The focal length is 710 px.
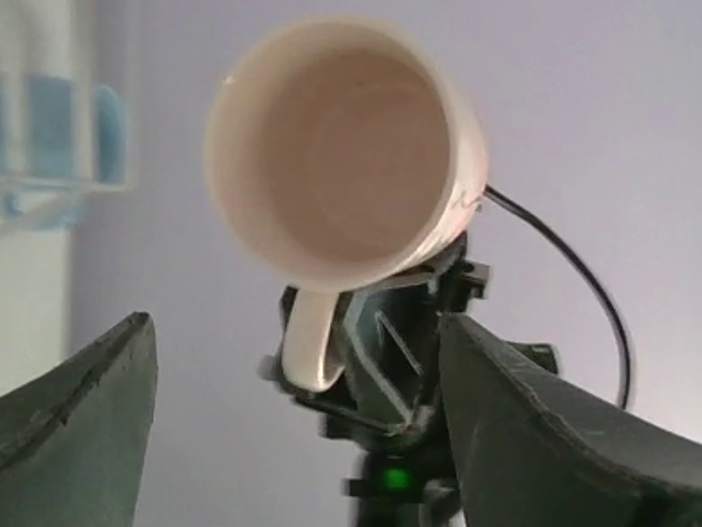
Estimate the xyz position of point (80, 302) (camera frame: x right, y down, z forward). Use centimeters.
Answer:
(-31.2, 4.5, 79.3)

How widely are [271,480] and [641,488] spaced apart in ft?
2.618

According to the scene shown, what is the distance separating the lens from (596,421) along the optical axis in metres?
0.091

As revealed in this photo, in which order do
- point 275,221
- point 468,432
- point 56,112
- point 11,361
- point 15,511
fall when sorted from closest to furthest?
point 15,511 → point 468,432 → point 275,221 → point 56,112 → point 11,361

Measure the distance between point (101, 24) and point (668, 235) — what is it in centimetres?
65.7

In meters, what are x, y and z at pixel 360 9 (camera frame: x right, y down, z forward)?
(0.009, -0.271, 0.745)

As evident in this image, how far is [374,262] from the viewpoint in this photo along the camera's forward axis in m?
0.241

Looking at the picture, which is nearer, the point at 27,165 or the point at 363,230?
the point at 363,230

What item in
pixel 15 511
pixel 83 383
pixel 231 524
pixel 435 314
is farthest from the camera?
pixel 231 524

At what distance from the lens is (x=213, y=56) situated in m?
0.753

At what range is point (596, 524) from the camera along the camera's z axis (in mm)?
73

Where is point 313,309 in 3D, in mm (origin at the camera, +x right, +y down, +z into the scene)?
(-14, 16, 251)

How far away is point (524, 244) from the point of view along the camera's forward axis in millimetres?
771

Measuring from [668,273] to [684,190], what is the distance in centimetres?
9.0

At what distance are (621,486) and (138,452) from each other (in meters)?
0.093

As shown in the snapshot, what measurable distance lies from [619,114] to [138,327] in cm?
72.2

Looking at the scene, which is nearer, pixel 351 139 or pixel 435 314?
pixel 351 139

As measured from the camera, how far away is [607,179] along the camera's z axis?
2.506ft

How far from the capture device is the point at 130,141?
76.6 centimetres

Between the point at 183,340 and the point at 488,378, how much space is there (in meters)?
0.721

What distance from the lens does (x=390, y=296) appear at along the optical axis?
11.19 inches

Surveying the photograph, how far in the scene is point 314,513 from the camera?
0.821m

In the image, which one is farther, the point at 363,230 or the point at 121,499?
the point at 363,230
